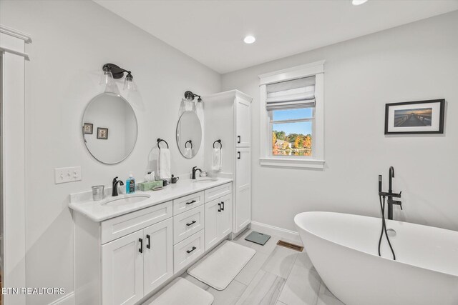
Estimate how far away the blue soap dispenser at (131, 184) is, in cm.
187.1
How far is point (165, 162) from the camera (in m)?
2.176
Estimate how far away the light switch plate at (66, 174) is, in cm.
151.9
